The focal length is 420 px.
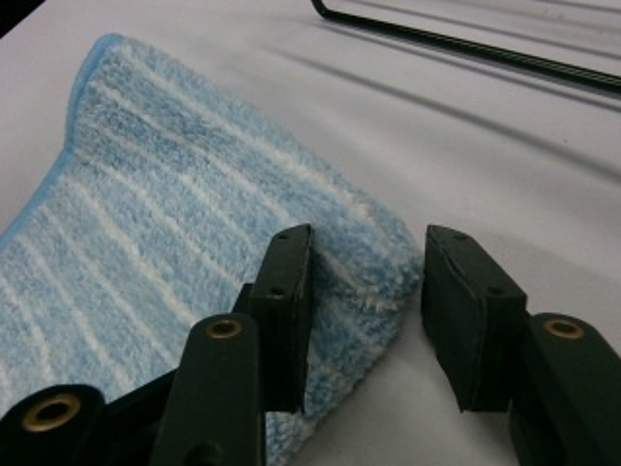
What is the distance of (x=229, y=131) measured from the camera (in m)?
0.140

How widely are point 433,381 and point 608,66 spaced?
108mm

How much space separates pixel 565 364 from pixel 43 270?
0.165 m

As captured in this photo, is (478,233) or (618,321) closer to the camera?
(618,321)

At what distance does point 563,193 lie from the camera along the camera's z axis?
0.109 metres

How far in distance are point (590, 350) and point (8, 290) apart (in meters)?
0.177

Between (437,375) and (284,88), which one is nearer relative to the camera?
(437,375)

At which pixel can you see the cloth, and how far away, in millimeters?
[163,222], 142 millimeters

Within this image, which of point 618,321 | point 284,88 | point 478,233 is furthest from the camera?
point 284,88

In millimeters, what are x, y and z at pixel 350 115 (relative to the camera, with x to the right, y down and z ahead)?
(15, -43, 156)

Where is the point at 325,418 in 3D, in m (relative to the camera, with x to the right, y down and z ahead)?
(0.003, 0.040, 0.091)

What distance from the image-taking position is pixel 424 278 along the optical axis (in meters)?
0.092

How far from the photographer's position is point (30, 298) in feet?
0.490

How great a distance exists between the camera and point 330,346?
9.3cm

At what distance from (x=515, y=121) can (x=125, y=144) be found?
0.458ft

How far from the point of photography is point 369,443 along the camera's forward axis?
0.100 metres

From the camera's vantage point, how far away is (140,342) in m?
0.121

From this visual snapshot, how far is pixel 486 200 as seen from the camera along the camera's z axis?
118 mm
